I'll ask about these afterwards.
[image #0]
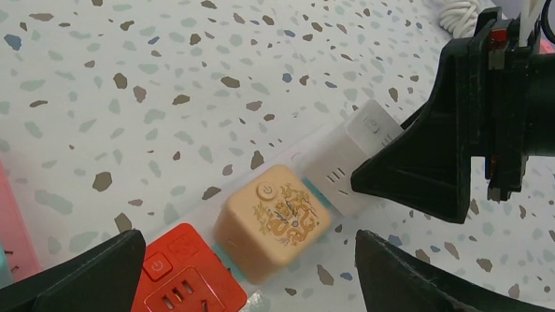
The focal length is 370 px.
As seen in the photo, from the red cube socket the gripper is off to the right.
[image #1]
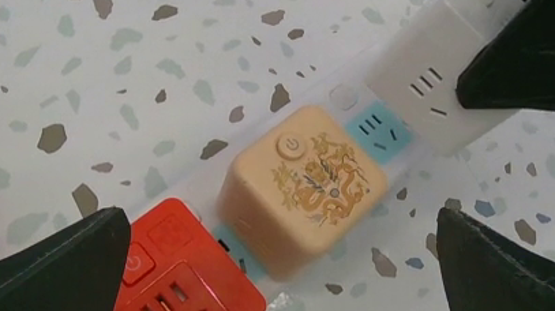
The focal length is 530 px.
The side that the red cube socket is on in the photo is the left.
